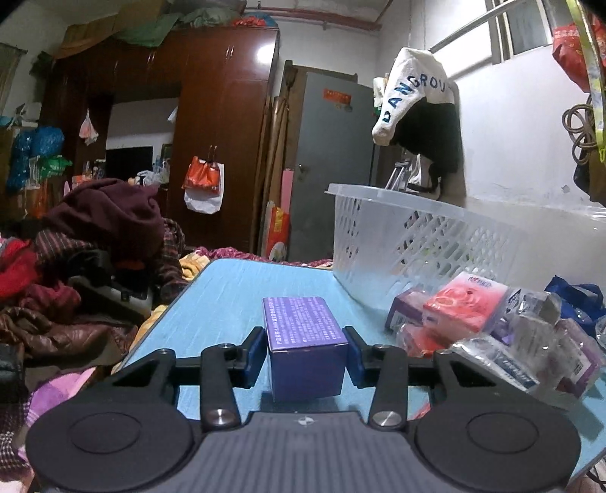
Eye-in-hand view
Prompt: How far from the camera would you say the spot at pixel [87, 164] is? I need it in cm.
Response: 211 centimetres

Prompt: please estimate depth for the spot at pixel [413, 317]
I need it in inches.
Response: 9 inches

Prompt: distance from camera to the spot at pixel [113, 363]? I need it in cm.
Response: 56 centimetres

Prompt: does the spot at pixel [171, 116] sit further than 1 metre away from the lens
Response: Yep

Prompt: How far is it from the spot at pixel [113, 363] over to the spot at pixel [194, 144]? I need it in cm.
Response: 205 centimetres

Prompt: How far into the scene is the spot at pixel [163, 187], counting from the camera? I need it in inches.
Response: 88 inches

